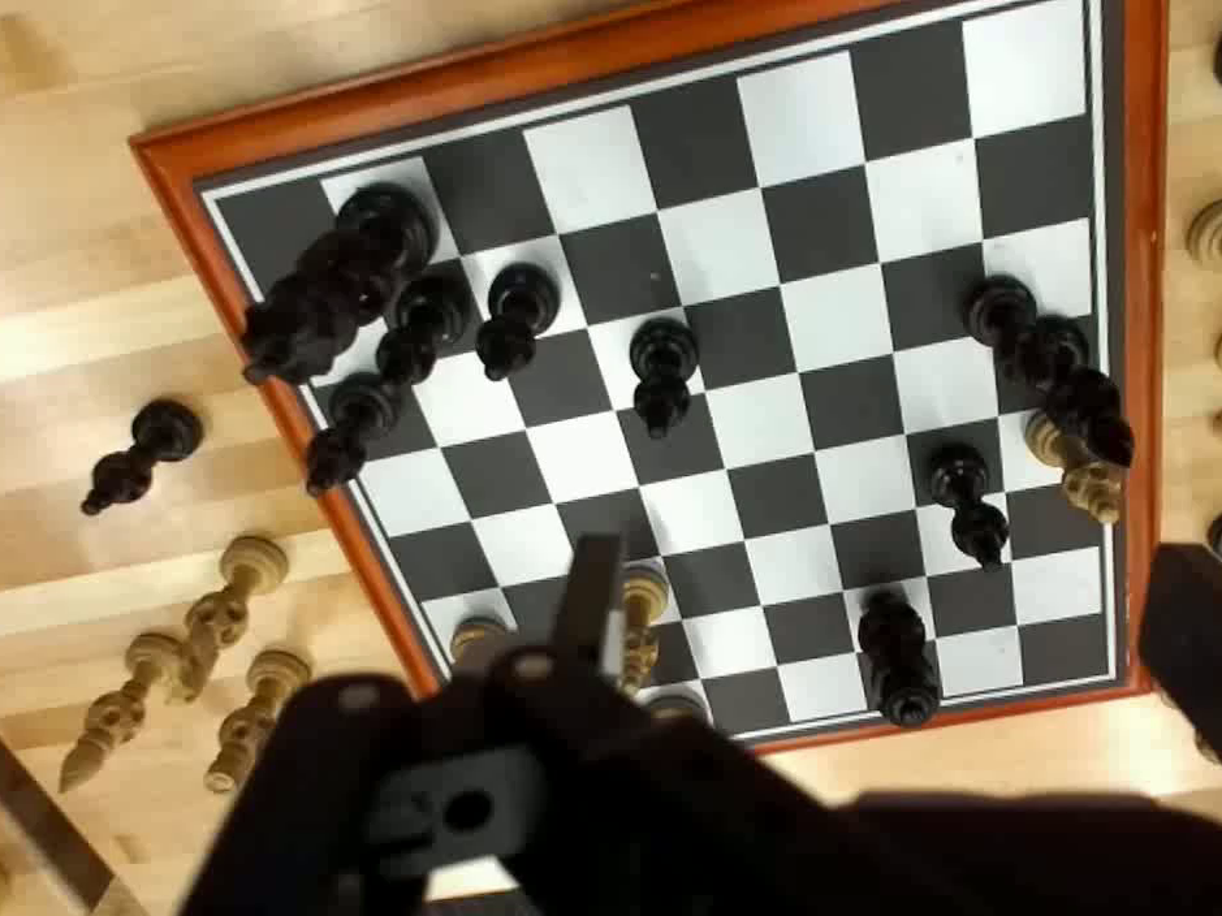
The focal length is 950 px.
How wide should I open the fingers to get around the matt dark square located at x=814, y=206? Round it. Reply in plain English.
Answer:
Looks like 4 cm.
